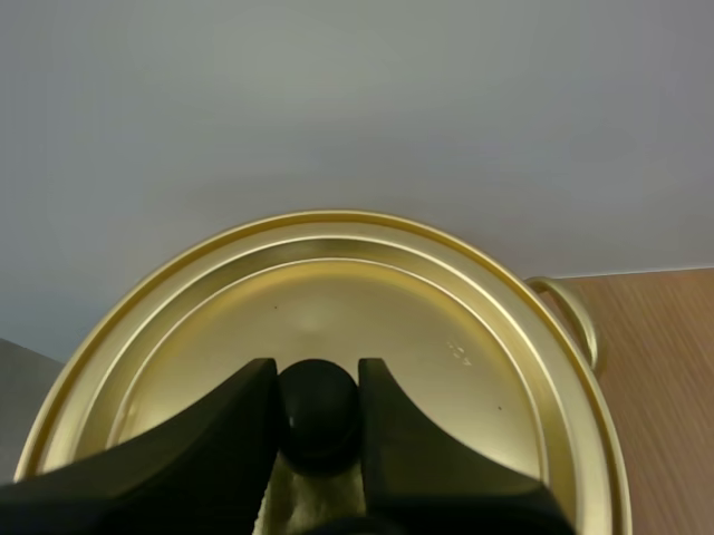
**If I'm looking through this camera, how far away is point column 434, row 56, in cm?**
14.8 centimetres

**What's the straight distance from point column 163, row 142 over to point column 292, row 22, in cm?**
7.8 centimetres

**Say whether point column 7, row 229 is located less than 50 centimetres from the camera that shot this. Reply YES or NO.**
YES

